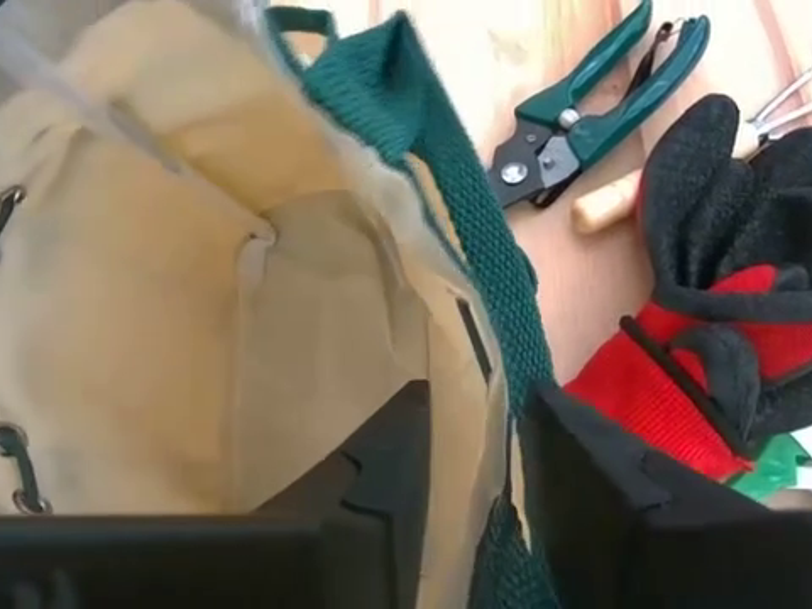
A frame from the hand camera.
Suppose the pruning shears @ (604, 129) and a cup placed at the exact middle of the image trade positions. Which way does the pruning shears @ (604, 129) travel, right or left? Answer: left
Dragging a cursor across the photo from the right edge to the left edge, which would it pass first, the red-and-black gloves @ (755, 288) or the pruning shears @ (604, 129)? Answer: the red-and-black gloves
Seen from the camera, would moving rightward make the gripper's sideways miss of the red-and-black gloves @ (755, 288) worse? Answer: no
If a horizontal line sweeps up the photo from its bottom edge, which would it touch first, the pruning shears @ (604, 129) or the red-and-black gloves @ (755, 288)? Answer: the red-and-black gloves
